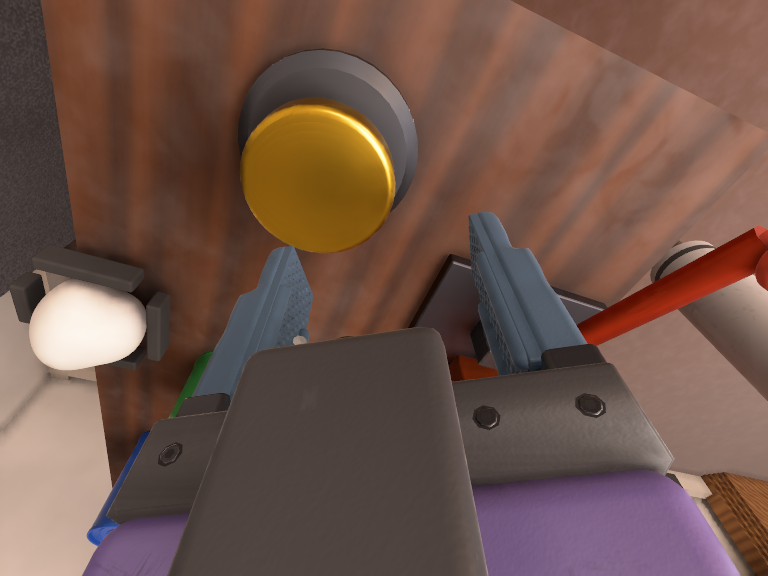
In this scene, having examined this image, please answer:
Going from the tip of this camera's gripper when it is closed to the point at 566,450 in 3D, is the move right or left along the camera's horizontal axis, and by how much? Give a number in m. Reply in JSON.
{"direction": "right", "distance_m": 0.029}

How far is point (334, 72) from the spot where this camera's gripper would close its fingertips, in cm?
10.3

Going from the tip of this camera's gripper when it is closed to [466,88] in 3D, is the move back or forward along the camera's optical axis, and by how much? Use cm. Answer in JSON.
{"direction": "forward", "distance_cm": 4.7}

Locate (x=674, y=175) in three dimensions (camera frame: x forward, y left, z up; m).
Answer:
(0.237, -0.185, 0.072)

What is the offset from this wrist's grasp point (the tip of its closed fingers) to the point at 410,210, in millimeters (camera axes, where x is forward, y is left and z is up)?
(91, -17, 39)

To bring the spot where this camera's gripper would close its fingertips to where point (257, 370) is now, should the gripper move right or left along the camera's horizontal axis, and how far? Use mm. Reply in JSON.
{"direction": "left", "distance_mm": 19}

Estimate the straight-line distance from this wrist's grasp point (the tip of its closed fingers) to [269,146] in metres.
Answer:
0.07

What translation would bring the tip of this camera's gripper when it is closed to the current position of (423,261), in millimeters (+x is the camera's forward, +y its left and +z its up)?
(116, -29, 7)

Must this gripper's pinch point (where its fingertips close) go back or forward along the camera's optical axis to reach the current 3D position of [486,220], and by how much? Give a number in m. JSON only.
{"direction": "back", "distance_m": 0.020}

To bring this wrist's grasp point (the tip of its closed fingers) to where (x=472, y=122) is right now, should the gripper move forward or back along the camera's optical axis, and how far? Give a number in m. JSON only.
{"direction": "forward", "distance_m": 0.058}

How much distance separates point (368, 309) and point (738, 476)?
3.05 m

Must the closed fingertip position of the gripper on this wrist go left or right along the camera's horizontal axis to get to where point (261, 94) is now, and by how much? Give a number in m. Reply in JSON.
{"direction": "left", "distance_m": 0.064}

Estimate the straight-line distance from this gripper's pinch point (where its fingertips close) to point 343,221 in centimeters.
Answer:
4.1

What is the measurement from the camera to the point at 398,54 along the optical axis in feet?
0.64

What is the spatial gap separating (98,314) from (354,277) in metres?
0.17

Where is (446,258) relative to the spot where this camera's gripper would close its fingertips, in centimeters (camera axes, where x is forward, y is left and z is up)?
(11.5, -4.5, 0.9)

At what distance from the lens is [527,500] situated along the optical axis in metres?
0.05

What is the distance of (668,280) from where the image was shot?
0.17 metres

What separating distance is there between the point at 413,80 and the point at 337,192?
81 millimetres

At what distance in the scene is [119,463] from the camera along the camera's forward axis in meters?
0.44
